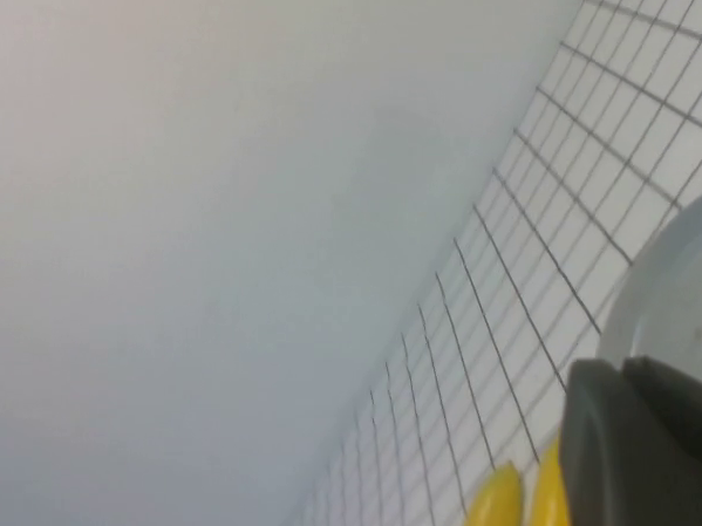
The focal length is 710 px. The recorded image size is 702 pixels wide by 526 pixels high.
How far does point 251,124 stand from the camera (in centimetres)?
69.5

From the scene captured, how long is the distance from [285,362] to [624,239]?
0.453 metres

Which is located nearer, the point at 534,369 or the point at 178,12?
the point at 534,369

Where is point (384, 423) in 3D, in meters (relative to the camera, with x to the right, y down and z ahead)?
(0.039, 0.184, 0.811)

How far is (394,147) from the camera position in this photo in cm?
72.2

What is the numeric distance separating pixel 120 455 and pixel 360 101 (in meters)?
0.521

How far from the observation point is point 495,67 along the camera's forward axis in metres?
0.699

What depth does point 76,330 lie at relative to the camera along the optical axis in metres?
0.791

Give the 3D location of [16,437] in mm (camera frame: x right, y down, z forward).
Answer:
(-398, 209, 849)

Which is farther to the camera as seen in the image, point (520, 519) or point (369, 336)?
point (369, 336)

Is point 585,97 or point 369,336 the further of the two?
point 369,336

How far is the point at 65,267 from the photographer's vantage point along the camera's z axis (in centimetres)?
75.5

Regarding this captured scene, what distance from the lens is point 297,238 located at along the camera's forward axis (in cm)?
75.6

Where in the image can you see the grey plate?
[680, 281]

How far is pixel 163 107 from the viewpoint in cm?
68.7

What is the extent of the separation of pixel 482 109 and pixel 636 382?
25.23 inches

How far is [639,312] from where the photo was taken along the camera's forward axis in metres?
0.431

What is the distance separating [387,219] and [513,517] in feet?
1.190
